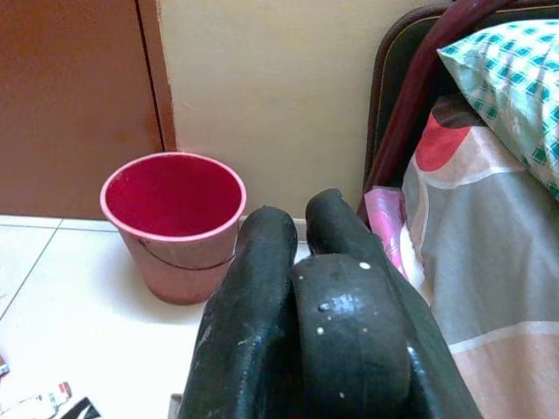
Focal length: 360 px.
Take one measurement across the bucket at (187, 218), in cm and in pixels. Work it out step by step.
Real size ≈ 27.0 cm
Edges: (130, 252), (244, 185)
Size in the image = √((244 − 130)² + (252 − 185)²) = 132 px
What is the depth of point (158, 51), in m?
0.69
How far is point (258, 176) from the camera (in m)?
0.89
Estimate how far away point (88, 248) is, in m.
0.96
